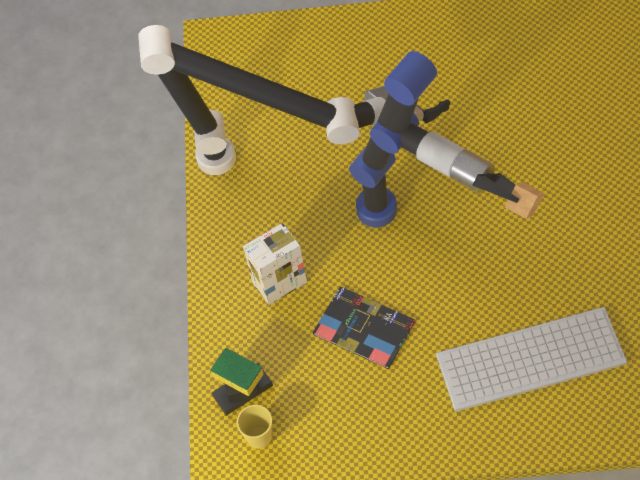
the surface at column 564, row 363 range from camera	2.94m
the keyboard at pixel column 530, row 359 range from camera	2.95m
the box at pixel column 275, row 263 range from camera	2.96m
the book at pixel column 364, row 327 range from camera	3.03m
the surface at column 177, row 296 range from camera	3.89m
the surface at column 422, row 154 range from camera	2.78m
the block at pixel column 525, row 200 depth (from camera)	2.69m
